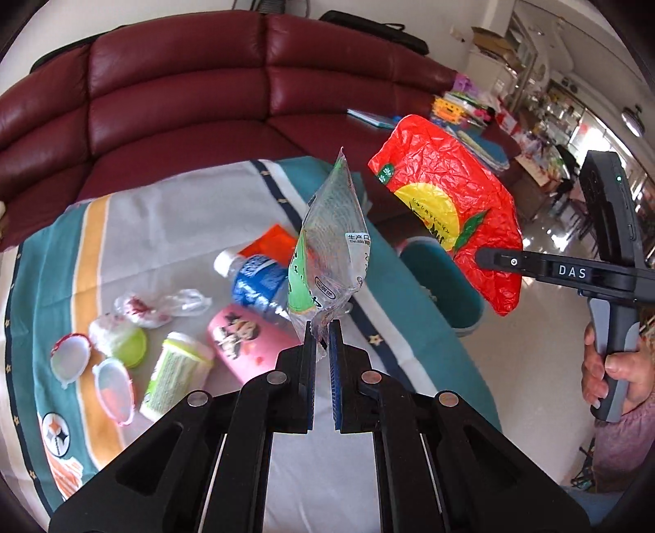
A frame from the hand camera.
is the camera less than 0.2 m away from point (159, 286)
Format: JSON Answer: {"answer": false}
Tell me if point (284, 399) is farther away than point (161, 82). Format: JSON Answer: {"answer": false}
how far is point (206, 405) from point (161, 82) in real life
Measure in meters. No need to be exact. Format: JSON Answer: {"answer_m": 1.02}
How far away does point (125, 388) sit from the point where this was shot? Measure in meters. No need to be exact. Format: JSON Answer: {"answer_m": 0.19}
